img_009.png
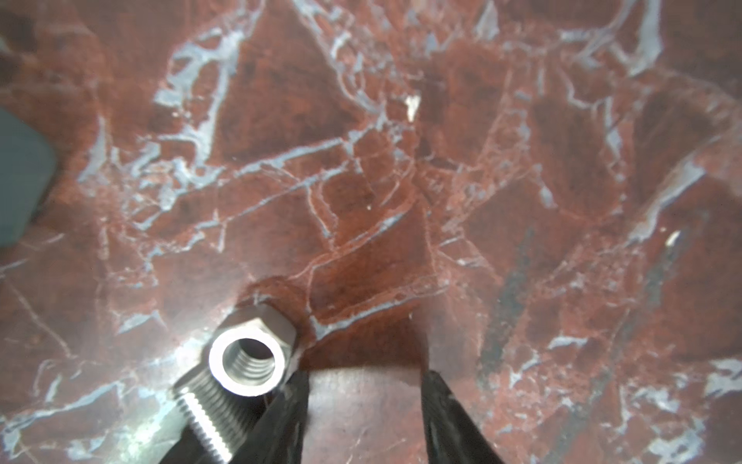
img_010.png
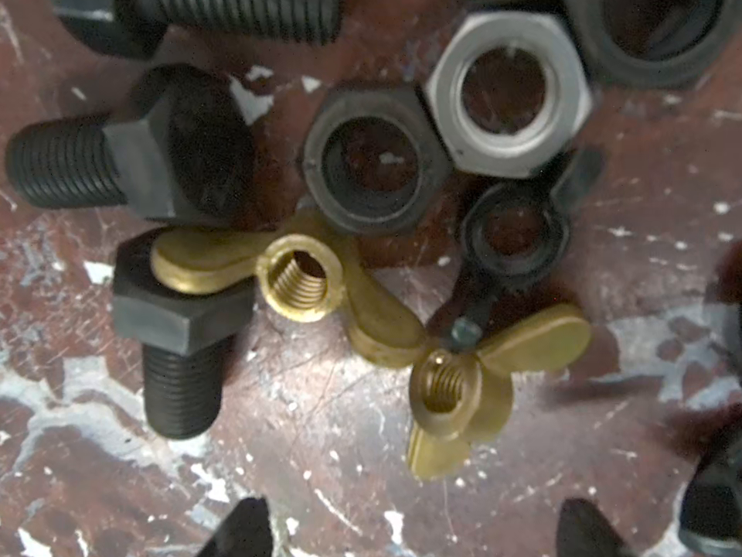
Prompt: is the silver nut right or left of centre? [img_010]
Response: right

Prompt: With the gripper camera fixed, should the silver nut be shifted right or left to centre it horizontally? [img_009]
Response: right

